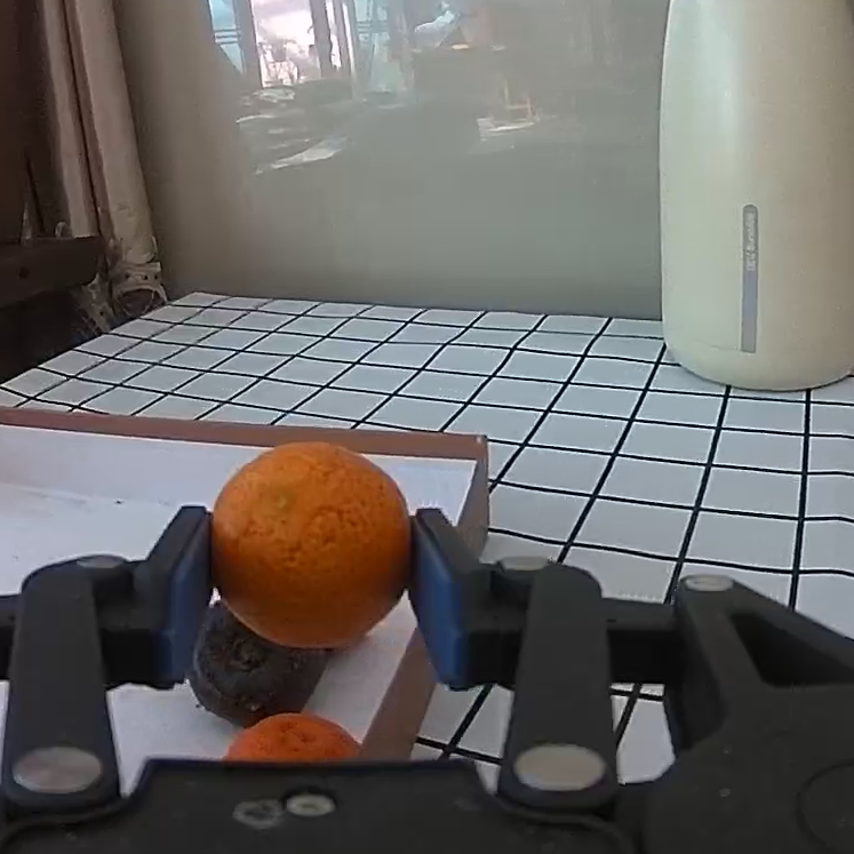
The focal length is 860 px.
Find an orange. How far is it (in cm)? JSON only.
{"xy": [310, 526], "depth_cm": 13.0}
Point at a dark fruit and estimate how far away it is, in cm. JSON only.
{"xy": [240, 676], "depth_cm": 24.6}
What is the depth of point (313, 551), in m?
0.13
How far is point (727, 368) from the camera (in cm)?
43.3
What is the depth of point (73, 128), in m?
0.77
